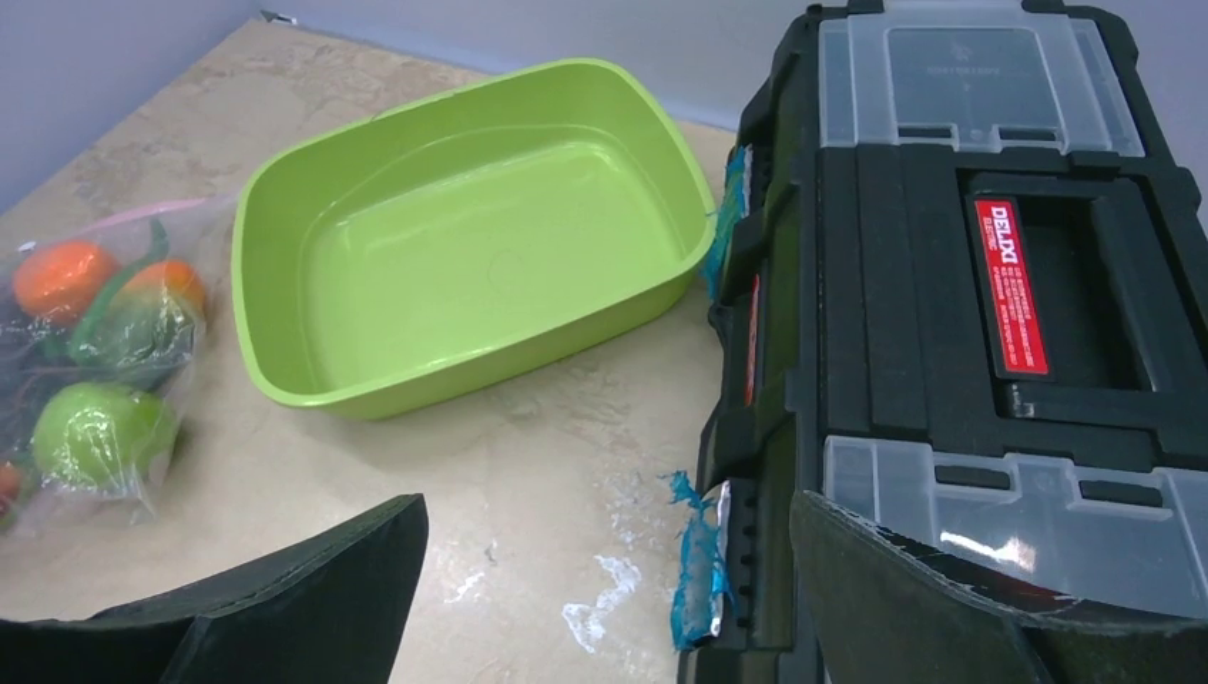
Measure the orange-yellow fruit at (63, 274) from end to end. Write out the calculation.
Actual span ≈ 7.4 cm
Opposite edges: (31, 315), (89, 243)
Apparent span = √((89 - 31)² + (315 - 243)²) = 92 px
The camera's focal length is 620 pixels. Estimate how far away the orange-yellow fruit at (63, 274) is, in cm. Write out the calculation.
Depth = focal length × actual span / apparent span = 620 × 7.4 / 92 = 49.9 cm
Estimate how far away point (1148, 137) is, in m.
0.278
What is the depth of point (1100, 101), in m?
0.293
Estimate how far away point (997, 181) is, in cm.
27.7
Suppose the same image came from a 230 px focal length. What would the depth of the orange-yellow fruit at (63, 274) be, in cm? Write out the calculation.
Depth = focal length × actual span / apparent span = 230 × 7.4 / 92 = 18.5 cm
